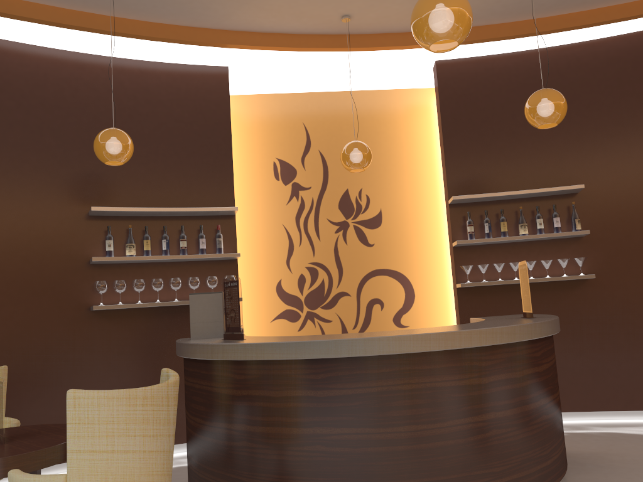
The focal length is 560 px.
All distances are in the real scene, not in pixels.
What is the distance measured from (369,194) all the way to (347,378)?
145 inches

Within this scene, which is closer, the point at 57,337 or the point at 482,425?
the point at 482,425

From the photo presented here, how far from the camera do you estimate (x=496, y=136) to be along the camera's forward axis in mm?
5796

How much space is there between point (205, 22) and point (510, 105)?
3.18 meters

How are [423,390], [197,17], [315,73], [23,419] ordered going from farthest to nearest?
[315,73]
[197,17]
[23,419]
[423,390]

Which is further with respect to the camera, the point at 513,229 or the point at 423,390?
the point at 513,229

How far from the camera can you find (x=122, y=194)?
5248 millimetres

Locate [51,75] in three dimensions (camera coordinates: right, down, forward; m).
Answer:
(-2.47, -1.51, 5.09)

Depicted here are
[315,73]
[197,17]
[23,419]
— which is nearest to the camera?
[23,419]

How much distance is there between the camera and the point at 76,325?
492 centimetres

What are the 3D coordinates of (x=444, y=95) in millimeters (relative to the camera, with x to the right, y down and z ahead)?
(1300, -1539, 5895)

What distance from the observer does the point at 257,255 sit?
6.33m

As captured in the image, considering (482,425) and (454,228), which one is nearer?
(482,425)

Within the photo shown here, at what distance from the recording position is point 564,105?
13.2 feet

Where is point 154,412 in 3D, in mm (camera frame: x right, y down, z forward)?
(-738, 755, 2457)

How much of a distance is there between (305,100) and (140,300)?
3.01 metres

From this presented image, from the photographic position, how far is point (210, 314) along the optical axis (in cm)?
413

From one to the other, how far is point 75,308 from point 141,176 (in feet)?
4.46

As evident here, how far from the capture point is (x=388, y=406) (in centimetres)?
304

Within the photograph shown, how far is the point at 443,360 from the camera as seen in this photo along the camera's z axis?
311 centimetres

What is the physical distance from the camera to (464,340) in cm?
310

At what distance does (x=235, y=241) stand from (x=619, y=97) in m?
4.10

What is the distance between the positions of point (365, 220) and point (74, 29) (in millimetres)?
3509
